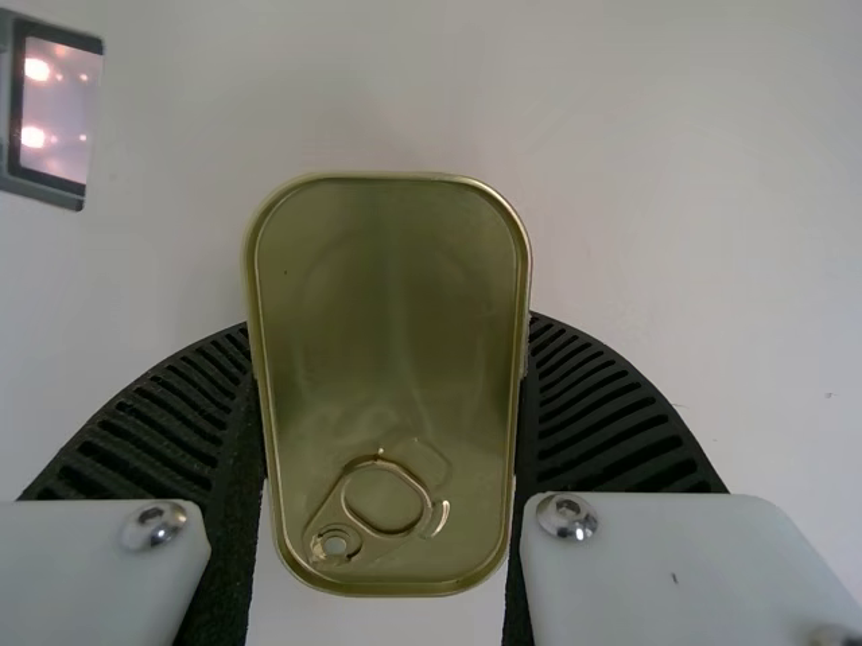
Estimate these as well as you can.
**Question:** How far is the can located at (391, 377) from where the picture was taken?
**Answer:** 0.108 m

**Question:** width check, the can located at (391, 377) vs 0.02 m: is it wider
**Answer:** Yep

